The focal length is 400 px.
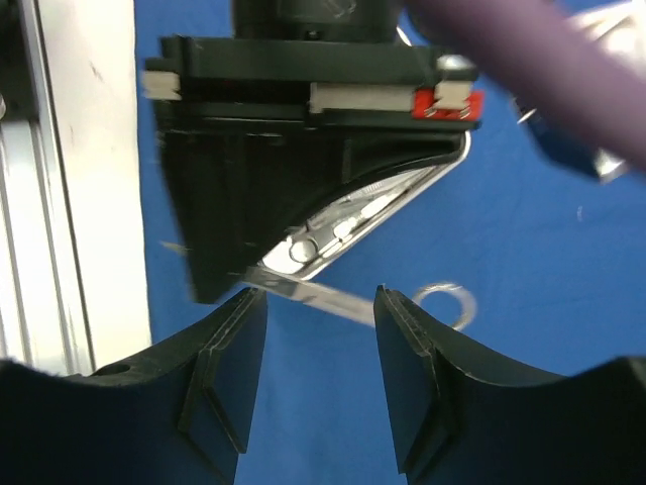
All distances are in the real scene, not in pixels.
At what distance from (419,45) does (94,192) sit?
32.3cm

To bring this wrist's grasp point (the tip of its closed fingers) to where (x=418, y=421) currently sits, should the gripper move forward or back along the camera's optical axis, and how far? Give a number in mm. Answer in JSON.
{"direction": "back", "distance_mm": 65}

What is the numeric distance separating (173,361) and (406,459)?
0.202 ft

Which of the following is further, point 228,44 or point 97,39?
point 97,39

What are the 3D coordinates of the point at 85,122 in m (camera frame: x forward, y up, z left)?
(0.345, 0.104, 0.207)

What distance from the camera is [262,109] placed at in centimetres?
12.1

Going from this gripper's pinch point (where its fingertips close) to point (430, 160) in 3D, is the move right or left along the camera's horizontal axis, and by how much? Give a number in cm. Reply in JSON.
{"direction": "right", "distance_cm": 3.9}

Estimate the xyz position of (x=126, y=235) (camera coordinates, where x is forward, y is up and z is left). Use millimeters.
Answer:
(341, 4, 168)

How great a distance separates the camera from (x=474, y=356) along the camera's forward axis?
80 mm

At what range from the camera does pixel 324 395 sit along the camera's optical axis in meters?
0.36

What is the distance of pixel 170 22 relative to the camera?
0.36 meters

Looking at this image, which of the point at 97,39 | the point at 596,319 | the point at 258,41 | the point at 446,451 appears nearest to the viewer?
the point at 446,451

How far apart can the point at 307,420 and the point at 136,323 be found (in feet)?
0.56

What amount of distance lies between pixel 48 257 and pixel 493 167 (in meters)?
0.43

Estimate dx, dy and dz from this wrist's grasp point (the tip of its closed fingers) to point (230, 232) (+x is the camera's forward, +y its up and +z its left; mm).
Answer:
(1, 22, 31)

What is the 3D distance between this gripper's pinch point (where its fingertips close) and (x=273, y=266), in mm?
217

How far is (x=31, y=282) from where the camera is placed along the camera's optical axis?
325 mm

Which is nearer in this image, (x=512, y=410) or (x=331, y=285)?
(x=512, y=410)

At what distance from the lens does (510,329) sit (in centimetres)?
40.9

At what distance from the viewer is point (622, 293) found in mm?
444

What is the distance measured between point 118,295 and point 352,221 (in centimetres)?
21.9

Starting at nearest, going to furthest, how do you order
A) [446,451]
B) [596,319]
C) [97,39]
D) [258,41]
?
[446,451]
[258,41]
[97,39]
[596,319]

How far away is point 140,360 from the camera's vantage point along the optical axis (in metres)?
0.08

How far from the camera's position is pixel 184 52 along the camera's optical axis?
107 millimetres

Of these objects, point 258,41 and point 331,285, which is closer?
point 258,41

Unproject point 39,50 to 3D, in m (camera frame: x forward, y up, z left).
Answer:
(0.341, 0.166, 0.244)

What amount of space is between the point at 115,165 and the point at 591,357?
51.8cm
